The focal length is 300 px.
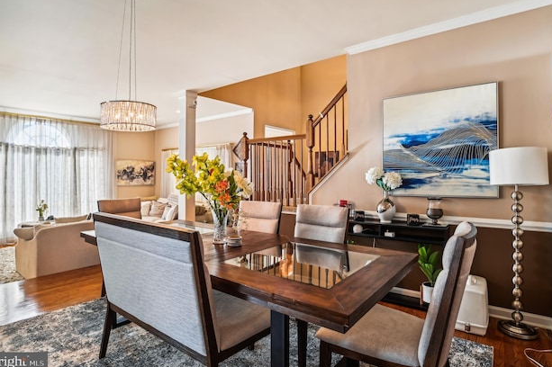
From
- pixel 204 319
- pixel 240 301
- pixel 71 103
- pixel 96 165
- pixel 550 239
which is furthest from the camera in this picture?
pixel 96 165

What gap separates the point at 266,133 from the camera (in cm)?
620

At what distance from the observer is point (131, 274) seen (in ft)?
5.27

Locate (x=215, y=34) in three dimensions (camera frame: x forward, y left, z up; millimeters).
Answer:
(2994, 598, 1475)

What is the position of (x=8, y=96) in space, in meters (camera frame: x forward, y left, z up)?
(5.12, 4.55, 1.48)

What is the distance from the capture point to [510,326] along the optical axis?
2456mm

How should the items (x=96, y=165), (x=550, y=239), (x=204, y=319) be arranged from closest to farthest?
(x=204, y=319), (x=550, y=239), (x=96, y=165)

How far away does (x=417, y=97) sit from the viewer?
119 inches

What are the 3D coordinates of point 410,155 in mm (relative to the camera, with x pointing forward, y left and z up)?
(3070, -1349, 286)

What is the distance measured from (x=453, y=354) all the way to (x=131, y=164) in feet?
25.3

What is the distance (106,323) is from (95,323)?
800 millimetres

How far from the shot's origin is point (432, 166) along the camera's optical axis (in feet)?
9.66

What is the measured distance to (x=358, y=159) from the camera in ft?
11.3

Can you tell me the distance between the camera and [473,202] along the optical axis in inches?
110

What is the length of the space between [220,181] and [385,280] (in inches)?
44.6

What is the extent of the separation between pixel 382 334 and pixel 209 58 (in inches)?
130

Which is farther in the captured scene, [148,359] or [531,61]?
[531,61]

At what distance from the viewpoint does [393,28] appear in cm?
294

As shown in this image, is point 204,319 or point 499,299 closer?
point 204,319

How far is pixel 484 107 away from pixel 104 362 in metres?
3.58

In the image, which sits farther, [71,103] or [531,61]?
[71,103]

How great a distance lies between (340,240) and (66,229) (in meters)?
3.60

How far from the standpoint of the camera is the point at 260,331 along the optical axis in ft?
5.30
